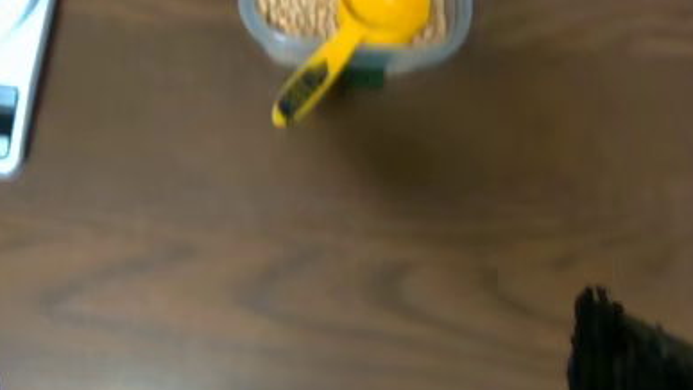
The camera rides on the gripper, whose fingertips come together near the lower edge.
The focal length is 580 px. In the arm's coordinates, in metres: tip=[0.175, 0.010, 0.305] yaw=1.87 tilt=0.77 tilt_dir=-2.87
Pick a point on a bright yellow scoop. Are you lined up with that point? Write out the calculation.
Bright yellow scoop: at (385, 4)
Spot straight below the gripper: (253, 371)
Offset right in the image ≈ 0.089 m
Offset up in the image ≈ 0.239 m
Image right, in the arm's axes = (cos(yaw), sin(yaw)) = (cos(1.87), sin(1.87)) = (-0.295, 0.956)
Image up, in the arm's axes = (-sin(yaw), cos(yaw)) = (-0.956, -0.295)
Move = offset right · image right + offset up · image up = 0.089 · (-0.295, 0.956) + 0.239 · (-0.956, -0.295) = (-0.255, 0.015) m
Target = tip + move = (0.175, 0.010) + (-0.255, 0.015) = (-0.080, 0.025) m
Distance to move = √((-0.255)² + 0.015²) = 0.255 m
Lined up (within 0.02 m)? 0.255 ≥ 0.02, so no
